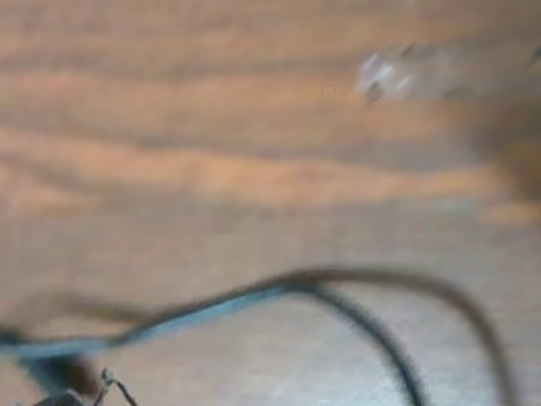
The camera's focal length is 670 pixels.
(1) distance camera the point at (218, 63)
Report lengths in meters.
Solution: I'd say 0.244 m.
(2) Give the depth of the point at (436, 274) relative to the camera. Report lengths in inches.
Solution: Around 7.9 in.
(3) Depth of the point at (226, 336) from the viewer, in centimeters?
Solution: The camera is 23.1 cm from the point at (226, 336).
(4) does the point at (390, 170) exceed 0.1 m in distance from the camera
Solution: Yes.
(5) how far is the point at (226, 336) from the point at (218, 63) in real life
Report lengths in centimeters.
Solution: I'd say 9.4 cm.
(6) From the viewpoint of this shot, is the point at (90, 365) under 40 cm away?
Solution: Yes.
